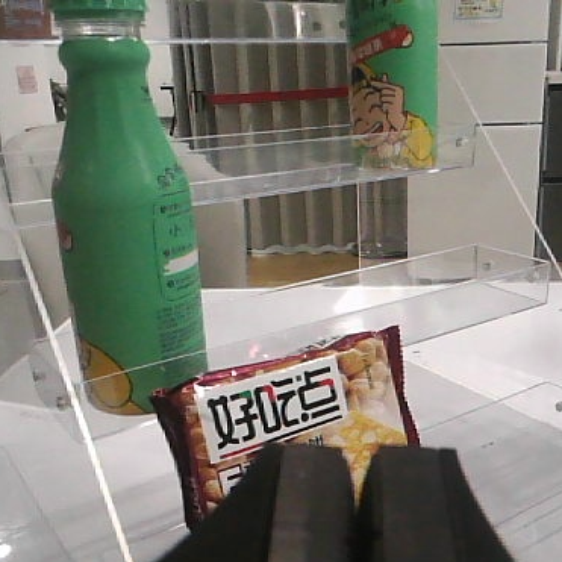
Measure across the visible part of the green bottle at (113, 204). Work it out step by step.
Actual size: about 6.5 cm
Endpoints: (53, 212), (191, 195)
Apparent size = sqrt((191 - 53)^2 + (212 - 195)^2) = 139 px
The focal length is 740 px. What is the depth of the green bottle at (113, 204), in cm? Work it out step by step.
Distance = focal length * actual size / apparent size = 740 * 6.5 / 139 = 34.6 cm
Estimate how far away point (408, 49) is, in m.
0.51
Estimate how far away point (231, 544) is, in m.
0.09
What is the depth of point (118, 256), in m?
0.35
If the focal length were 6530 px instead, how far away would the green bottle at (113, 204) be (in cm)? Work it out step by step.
Distance = focal length * actual size / apparent size = 6530 * 6.5 / 139 = 305.4 cm
